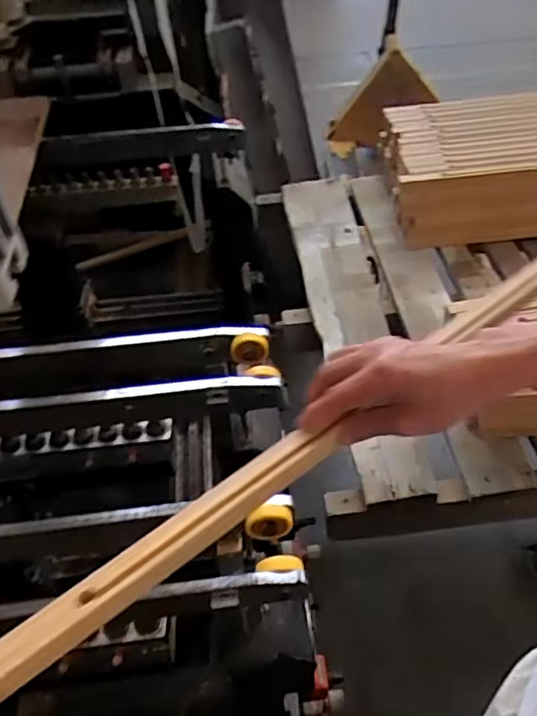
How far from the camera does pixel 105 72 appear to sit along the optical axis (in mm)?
2035

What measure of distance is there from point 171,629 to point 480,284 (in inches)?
33.82

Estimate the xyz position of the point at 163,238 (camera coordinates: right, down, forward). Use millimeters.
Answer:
(-373, -422, 2190)

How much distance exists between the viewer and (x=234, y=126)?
120.2 cm

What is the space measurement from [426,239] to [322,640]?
1043 mm

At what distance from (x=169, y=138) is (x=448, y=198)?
22.13 inches

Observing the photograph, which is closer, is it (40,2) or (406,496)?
(406,496)

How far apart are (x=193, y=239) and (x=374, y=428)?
5.994 feet

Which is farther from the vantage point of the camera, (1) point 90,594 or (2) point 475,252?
(2) point 475,252

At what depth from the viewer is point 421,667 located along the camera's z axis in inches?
57.87

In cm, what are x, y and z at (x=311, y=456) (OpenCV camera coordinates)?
(3.5, 8.0, 46.1)

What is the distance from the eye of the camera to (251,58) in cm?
170.7

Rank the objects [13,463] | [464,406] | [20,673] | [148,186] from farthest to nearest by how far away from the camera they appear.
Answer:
[148,186] → [13,463] → [464,406] → [20,673]

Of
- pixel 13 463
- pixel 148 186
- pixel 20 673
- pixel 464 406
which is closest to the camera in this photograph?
pixel 20 673

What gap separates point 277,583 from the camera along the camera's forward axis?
19.99 inches

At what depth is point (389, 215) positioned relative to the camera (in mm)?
1330

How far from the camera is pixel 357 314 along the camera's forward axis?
1134 millimetres

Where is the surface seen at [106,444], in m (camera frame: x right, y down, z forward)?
(-0.220, 0.121, 0.803)

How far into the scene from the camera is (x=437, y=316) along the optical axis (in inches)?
42.85

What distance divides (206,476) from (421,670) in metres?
0.783

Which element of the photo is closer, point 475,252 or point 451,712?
point 475,252

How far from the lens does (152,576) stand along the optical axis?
0.391 m

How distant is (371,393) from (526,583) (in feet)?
4.638
